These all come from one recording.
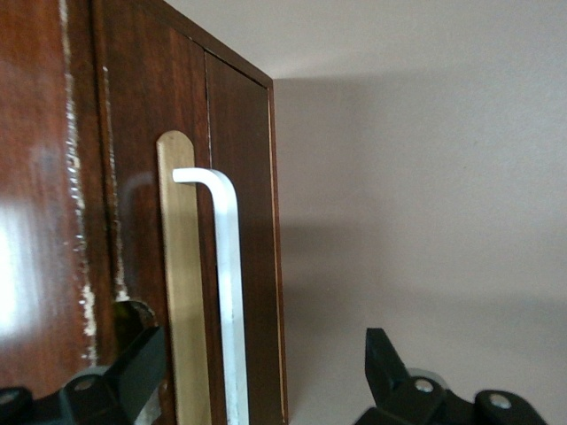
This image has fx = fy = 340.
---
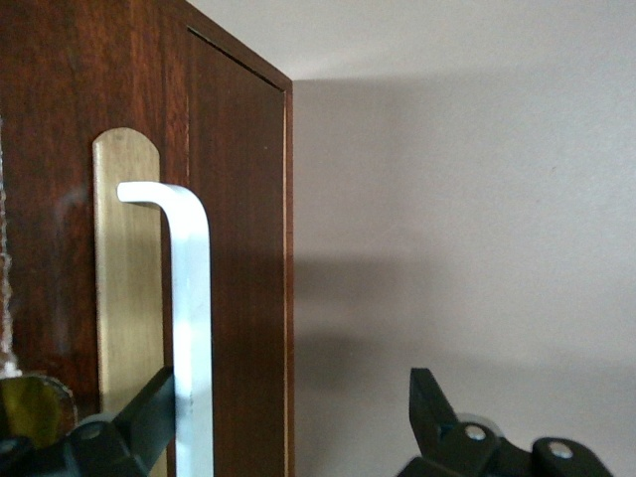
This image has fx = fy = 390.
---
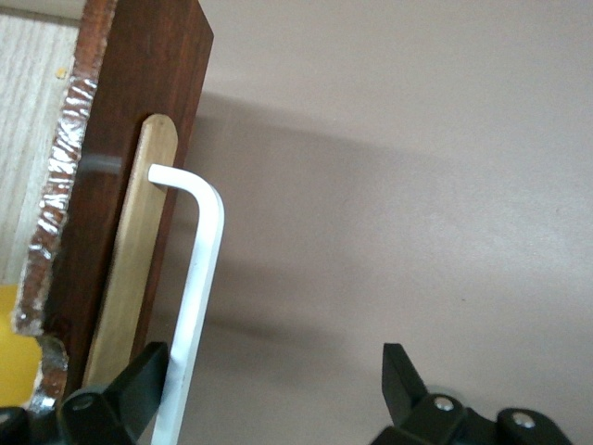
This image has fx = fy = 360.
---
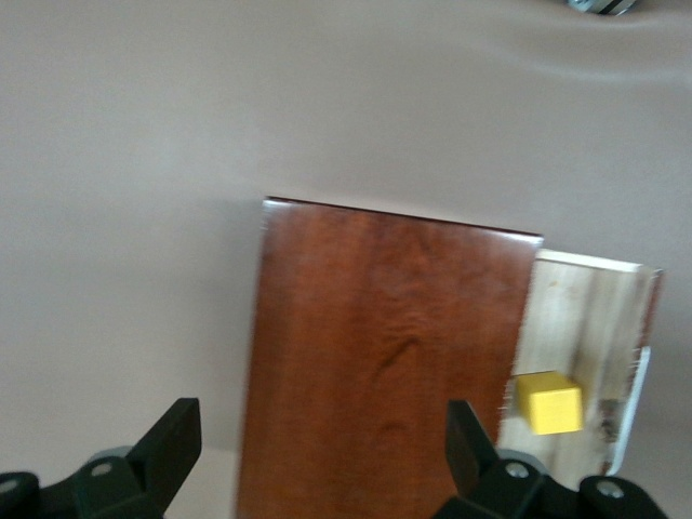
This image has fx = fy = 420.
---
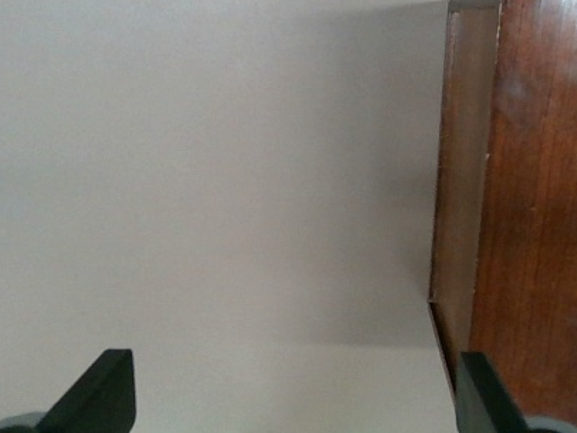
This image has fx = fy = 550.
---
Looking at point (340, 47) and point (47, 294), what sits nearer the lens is point (340, 47).
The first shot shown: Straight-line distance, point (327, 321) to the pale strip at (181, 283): 17.8 centimetres.
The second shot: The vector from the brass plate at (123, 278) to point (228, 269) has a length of 7.2 centimetres.
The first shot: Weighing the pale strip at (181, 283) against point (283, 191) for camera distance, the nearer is the pale strip at (181, 283).
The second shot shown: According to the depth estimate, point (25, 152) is 12.0 centimetres from the camera.
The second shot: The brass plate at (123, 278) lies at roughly 15.0 centimetres from the camera.
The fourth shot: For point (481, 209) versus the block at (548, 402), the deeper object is point (481, 209).
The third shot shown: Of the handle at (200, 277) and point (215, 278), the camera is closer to the handle at (200, 277).
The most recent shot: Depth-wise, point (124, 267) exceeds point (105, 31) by 9.1 centimetres.
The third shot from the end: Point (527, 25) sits 27.5 centimetres from the camera.
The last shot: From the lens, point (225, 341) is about 69.5 centimetres away.
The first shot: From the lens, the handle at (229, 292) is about 18.0 centimetres away.
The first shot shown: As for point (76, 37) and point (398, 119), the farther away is point (398, 119).
